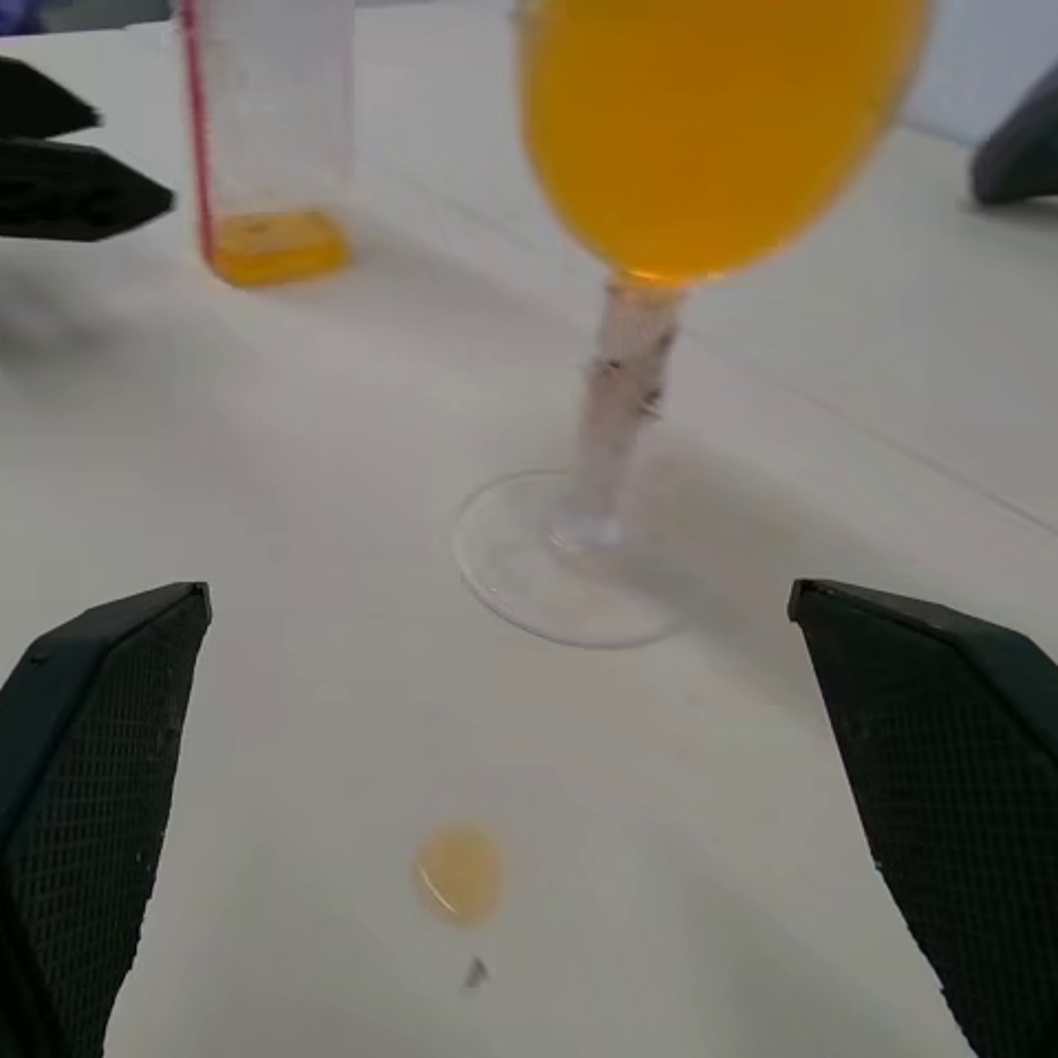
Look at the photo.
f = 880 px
Q1. gripper aperture needed for the small orange drop at (459, 871) (millimetres)? Leave out the unit.
A1. 17

Q2. How far from the camera would you say the small orange drop at (459, 871) is (millimetres)? Leave out the unit.
A2. 175

